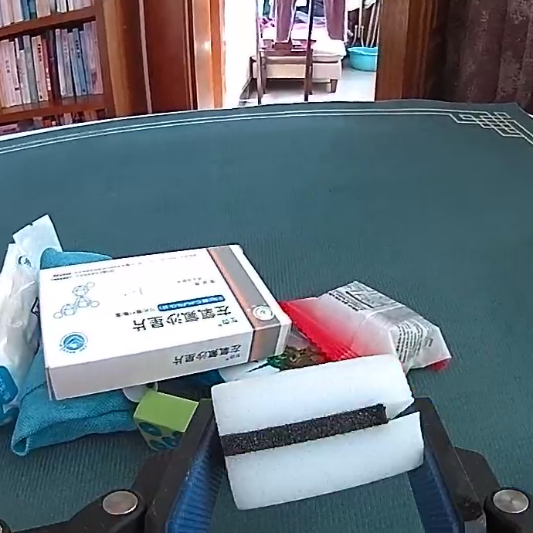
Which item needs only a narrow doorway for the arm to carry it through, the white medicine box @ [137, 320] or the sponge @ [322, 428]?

The sponge.

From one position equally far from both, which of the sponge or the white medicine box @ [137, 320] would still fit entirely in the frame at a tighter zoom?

The sponge.

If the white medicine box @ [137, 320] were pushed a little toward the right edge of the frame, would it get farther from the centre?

No.

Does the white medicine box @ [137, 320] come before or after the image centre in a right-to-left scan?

After.

